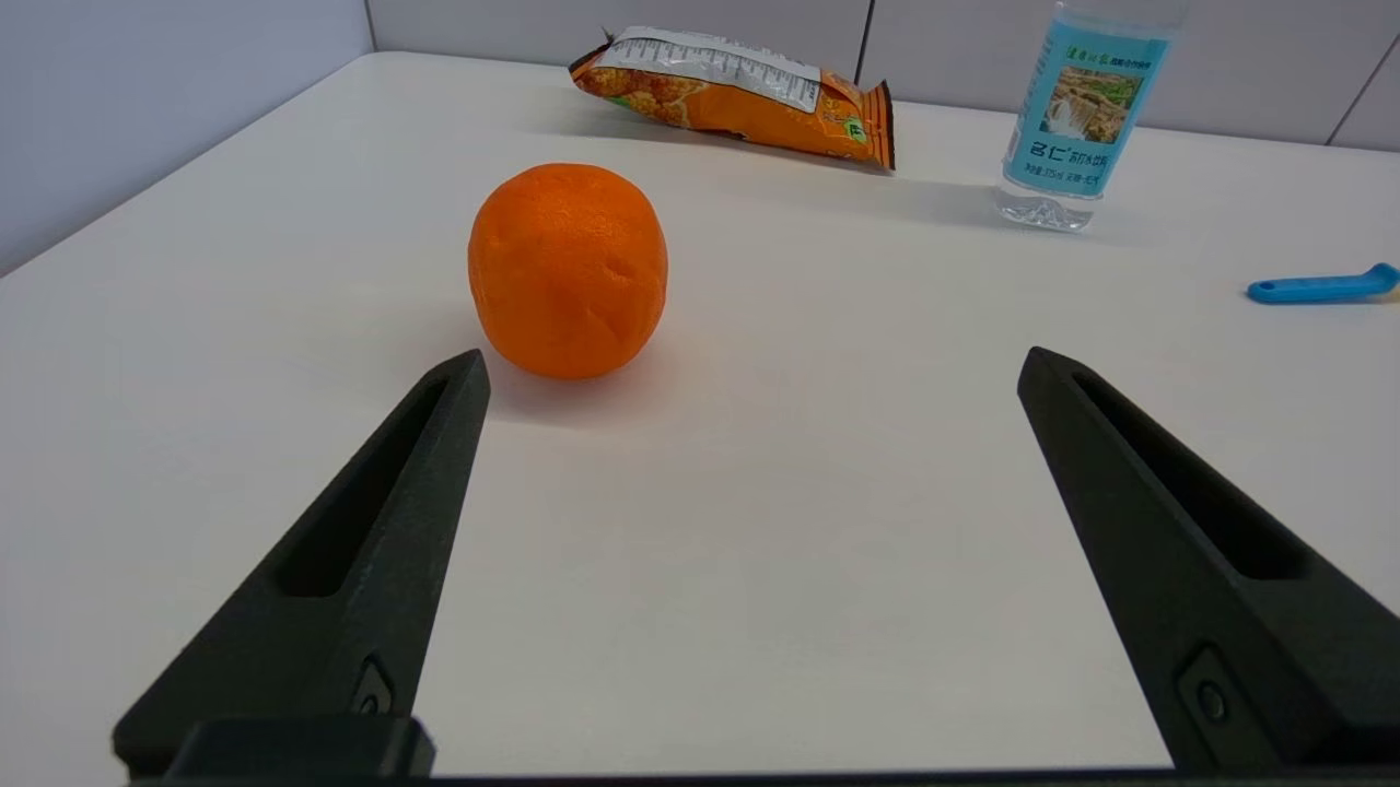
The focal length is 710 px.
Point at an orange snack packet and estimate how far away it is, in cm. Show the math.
Location: (707, 83)
Edges: (583, 57), (891, 123)
Span in pixels = sqrt((891 - 583)**2 + (123 - 57)**2) = 315 px
Actual span ~ 21.3 cm
Depth = focal length * actual span / span in pixels = 710 * 21.3 / 315 = 48.0 cm
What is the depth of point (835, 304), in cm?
33.6
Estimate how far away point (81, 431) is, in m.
0.238
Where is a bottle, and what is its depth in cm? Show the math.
Location: (1110, 34)
Edges: (1029, 86), (1134, 122)
Span in pixels = sqrt((1134 - 1029)**2 + (122 - 86)**2) = 111 px
Actual span ~ 5.8 cm
Depth = focal length * actual span / span in pixels = 710 * 5.8 / 111 = 37.1 cm
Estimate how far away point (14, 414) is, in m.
0.242
